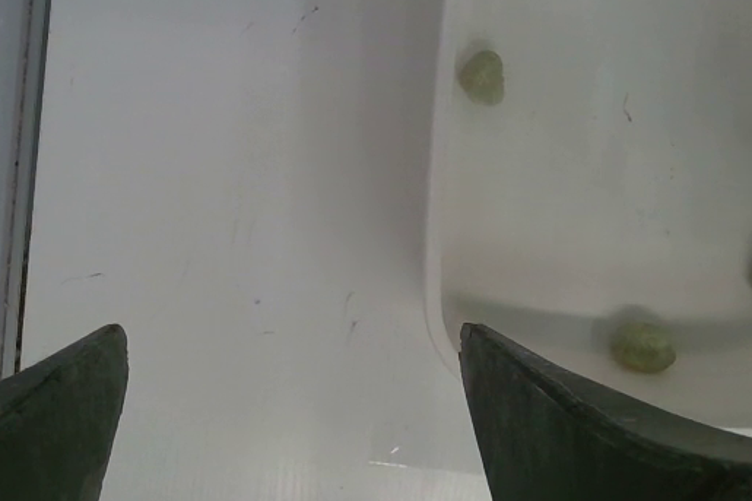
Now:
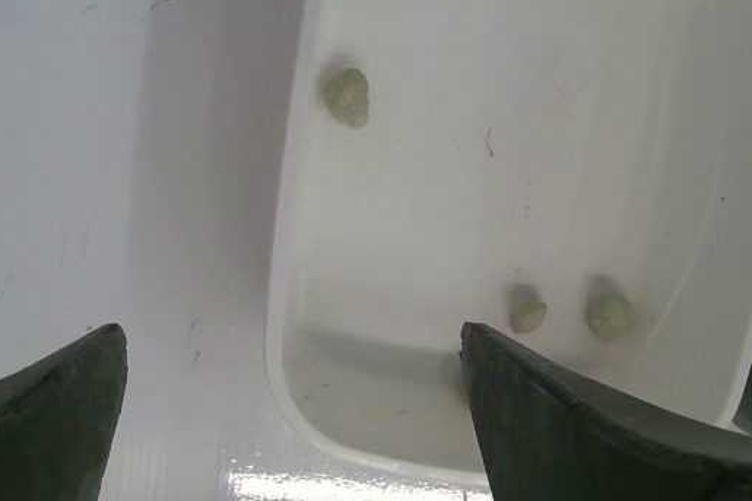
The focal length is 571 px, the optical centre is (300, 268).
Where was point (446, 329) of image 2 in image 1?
[596, 293]
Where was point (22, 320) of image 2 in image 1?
[202, 297]
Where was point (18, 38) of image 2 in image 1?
[193, 57]
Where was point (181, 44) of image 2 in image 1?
[329, 47]
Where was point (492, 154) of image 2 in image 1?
[631, 118]
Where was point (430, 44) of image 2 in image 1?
[559, 21]
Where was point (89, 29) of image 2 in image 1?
[250, 43]
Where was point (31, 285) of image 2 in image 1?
[208, 266]
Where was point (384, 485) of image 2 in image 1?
hidden
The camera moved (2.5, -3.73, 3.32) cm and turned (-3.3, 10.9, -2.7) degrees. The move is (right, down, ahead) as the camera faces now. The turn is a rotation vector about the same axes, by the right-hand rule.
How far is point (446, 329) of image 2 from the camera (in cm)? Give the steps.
Same point in image 1: (596, 293)
Lens distortion: small
Without the rotation = (596, 293) rotated by (3.3, -10.9, 2.7) degrees = (468, 270)
Shift in y = 270 - 329 = -59 px
Pixels from centre = 270 - 268 = 2 px
Depth = (focal length * move down - pixels from centre * move ahead) / shift = (571 * (-3.73) - 2 * 3.32) / (-59) = (-2129.83 - 6.64) / (-59) = -2136.47 / (-59) = 36.2 cm
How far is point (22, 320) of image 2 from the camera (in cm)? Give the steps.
Same point in image 1: (202, 297)
Lens distortion: small
Without the rotation = (202, 297) rotated by (3.3, -10.9, 2.7) degrees = (85, 257)
Shift in x = 85 - 22 = 63 px
Pixels from centre = 85 - 300 = -215 px
Depth = (focal length * move right - pixels from centre * move ahead) / shift = (571 * 2.5 - (-215) * 3.32) / 63 = (1427.5 - (-713.8)) / 63 = 2141.3 / 63 = 34.0 cm
